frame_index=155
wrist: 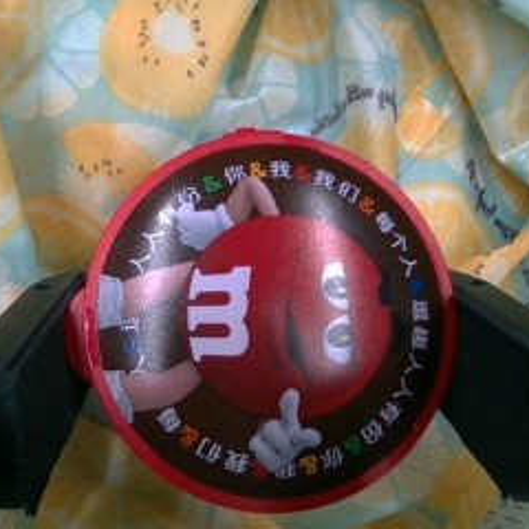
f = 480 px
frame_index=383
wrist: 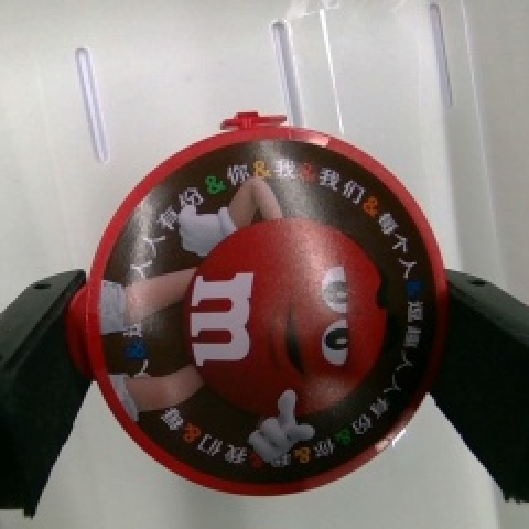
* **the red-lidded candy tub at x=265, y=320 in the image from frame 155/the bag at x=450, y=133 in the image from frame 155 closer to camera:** The red-lidded candy tub.
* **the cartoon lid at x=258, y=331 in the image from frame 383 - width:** 0.057 metres.
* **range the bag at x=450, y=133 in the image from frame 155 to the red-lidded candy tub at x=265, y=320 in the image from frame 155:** 0.122 metres.
